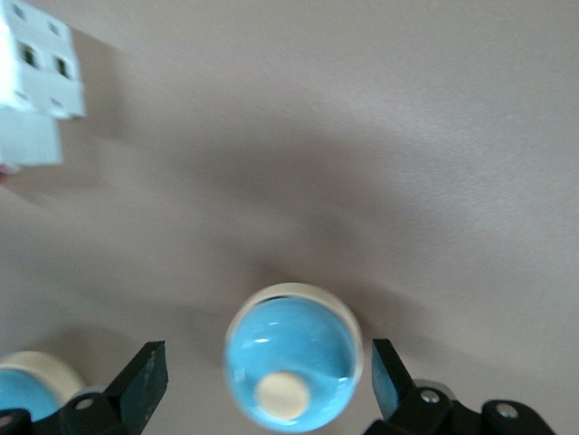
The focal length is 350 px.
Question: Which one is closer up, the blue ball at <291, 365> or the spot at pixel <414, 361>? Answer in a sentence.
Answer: That would be the blue ball at <291, 365>.

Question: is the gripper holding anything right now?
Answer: No, the jaws are open with nothing clamped between them.

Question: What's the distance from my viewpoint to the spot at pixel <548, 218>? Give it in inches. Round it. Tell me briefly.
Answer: About 6 inches from the camera.

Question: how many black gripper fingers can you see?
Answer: There are two black gripper fingers in view.

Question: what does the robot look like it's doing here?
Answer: It looks like it's lining up its open gripper to pick up a round blue and cream object.

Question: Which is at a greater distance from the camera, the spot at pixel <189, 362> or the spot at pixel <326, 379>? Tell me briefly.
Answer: Looks like the spot at pixel <189, 362>.

